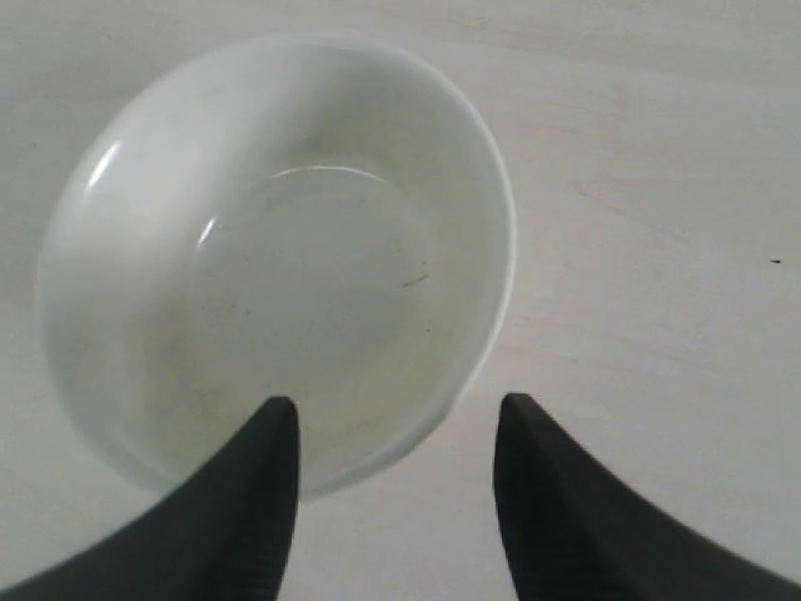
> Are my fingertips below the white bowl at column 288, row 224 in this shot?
yes
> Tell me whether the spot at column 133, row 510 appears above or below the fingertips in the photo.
below
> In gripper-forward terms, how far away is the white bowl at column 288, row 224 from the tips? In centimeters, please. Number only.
10.6
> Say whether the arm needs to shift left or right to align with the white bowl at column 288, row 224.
left
